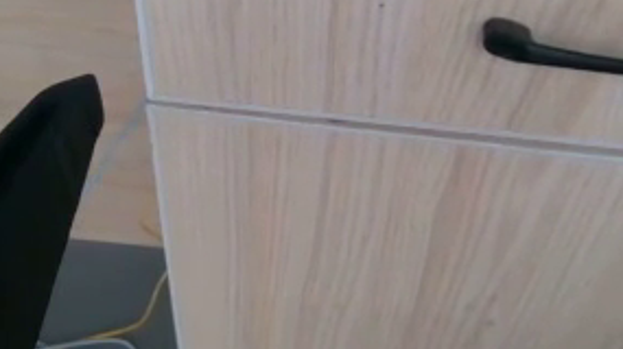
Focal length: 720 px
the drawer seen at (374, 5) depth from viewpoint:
34.2 cm
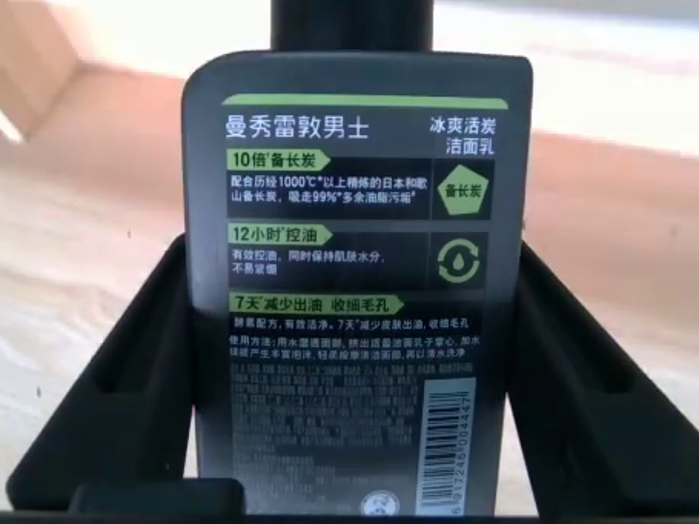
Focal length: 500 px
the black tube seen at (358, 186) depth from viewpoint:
8.8 cm
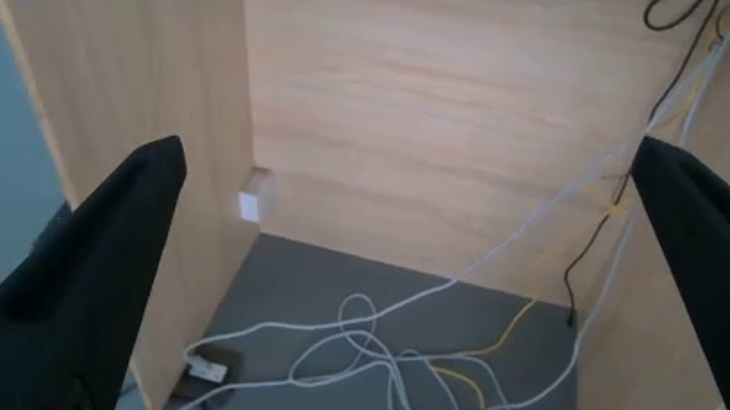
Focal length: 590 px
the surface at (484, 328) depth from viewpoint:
131.1 cm
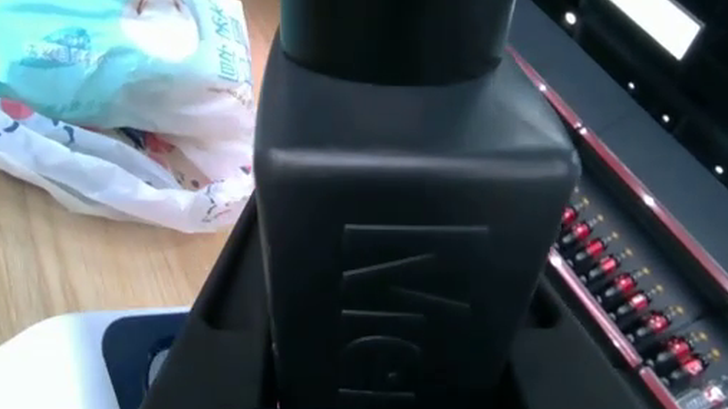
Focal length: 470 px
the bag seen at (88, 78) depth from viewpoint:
20.5 cm
